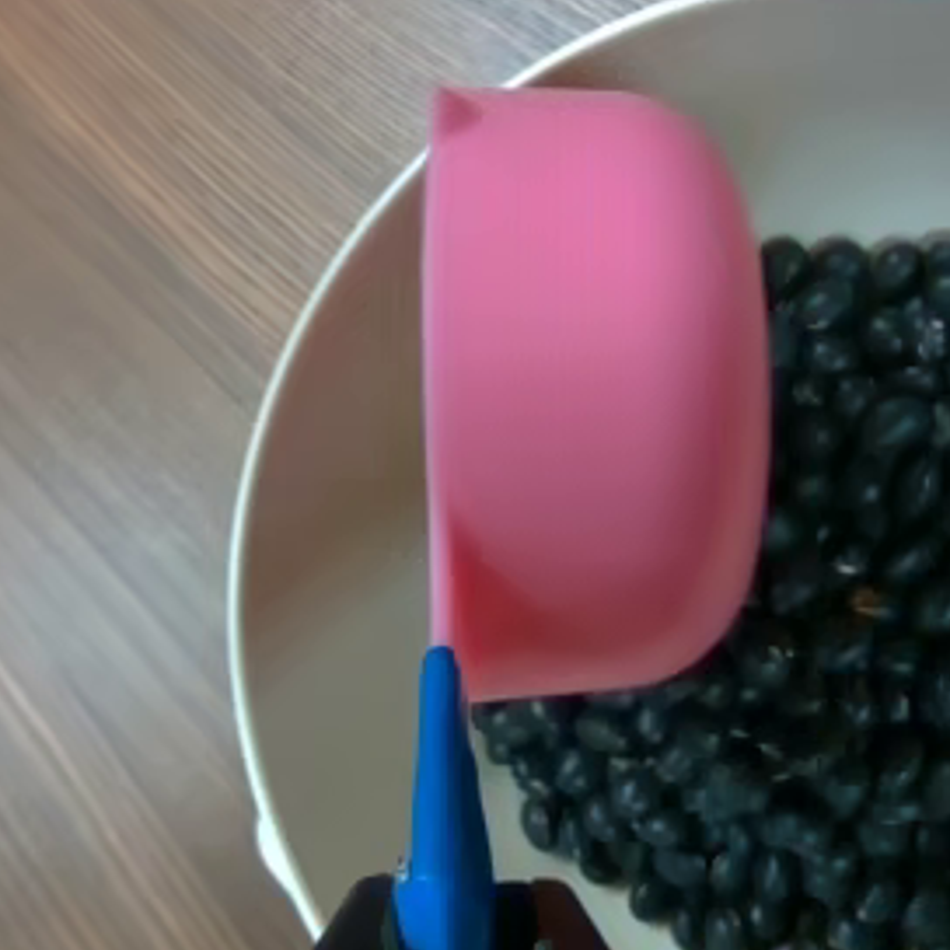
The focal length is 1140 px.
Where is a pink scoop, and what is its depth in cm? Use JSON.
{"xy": [595, 323], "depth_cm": 10.4}
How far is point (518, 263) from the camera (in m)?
0.104
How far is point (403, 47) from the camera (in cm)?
28.9
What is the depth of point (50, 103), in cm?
34.7
